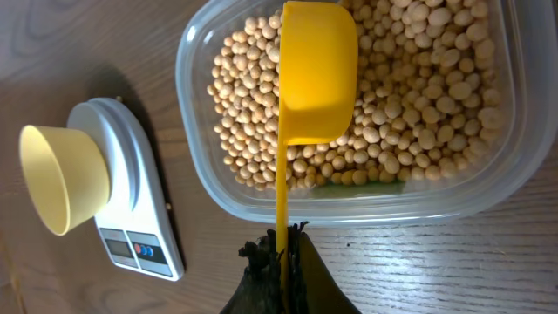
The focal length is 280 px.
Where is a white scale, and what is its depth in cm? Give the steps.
Pixel: (132, 218)
Edge pixels: (97, 98), (149, 275)
Span in pixels = sqrt((149 - 97)^2 + (275 - 98)^2) = 184 px
Actual span: about 21.9 cm
Depth = focal length * actual span / span in pixels = 280 * 21.9 / 184 = 33.3 cm
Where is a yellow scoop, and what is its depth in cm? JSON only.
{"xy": [318, 35], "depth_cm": 11.0}
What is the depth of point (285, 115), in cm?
11.2
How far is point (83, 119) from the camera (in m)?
0.31
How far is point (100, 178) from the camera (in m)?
0.29
